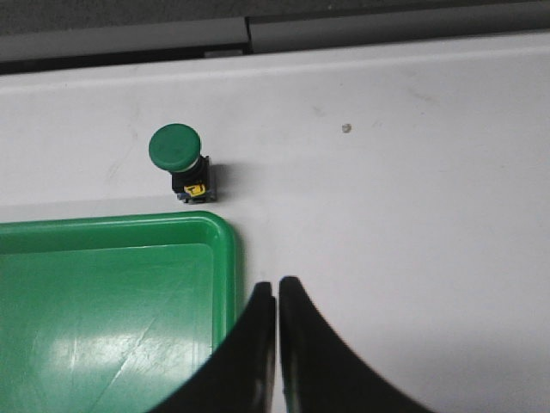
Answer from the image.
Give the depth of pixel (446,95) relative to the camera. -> approx. 0.393 m
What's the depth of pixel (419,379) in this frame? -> approx. 0.304 m
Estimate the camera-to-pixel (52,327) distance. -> approx. 0.334 m
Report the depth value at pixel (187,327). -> approx. 0.328 m
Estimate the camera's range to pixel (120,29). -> approx. 0.394 m
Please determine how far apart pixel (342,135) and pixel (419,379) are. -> approx. 0.207 m
